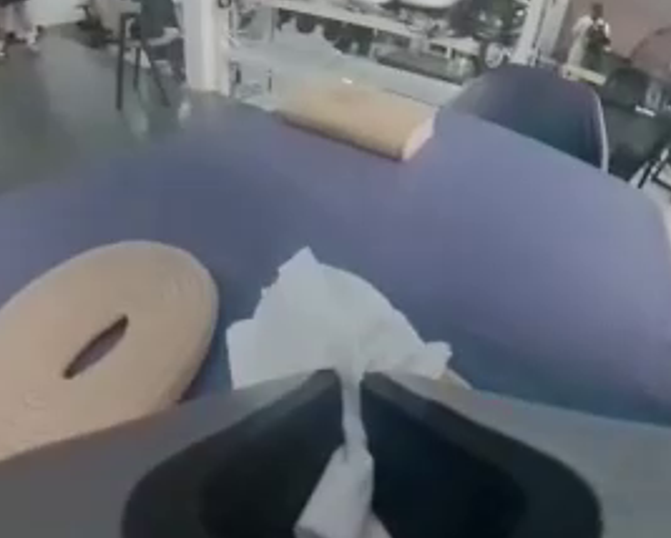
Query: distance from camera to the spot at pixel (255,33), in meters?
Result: It's 2.732 m away.
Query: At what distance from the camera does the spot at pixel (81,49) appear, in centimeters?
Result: I'd say 325.2 cm.
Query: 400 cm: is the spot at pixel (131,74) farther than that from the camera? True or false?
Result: false
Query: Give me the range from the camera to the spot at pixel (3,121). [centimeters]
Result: The camera is 197.7 cm from the spot at pixel (3,121).
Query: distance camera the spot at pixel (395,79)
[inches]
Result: It's 89.9 in away.
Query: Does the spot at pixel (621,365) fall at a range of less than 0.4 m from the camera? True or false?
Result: true
